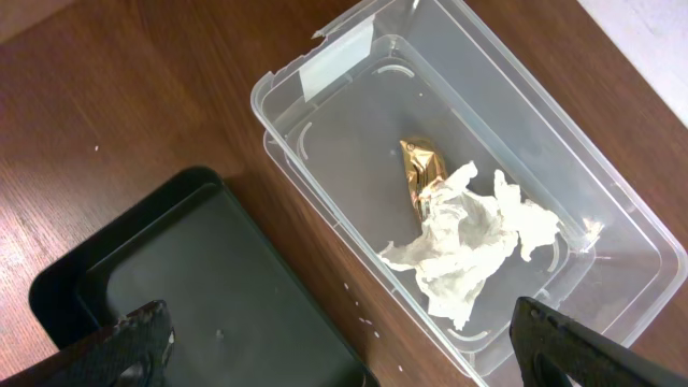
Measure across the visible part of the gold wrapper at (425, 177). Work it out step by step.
Physical span ≈ 4.0 cm
Endpoints: (407, 181), (446, 173)
Apparent span = √((446 - 407)² + (181 - 173)²) = 40 px
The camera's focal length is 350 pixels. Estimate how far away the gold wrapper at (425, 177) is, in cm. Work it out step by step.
Distance = focal length · physical span / apparent span = 350 · 4.0 / 40 = 35.0 cm
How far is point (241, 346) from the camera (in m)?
0.33
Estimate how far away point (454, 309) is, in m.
0.30
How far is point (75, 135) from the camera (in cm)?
34.7
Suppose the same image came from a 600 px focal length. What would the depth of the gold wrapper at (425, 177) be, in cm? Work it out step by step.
Distance = focal length · physical span / apparent span = 600 · 4.0 / 40 = 60.0 cm
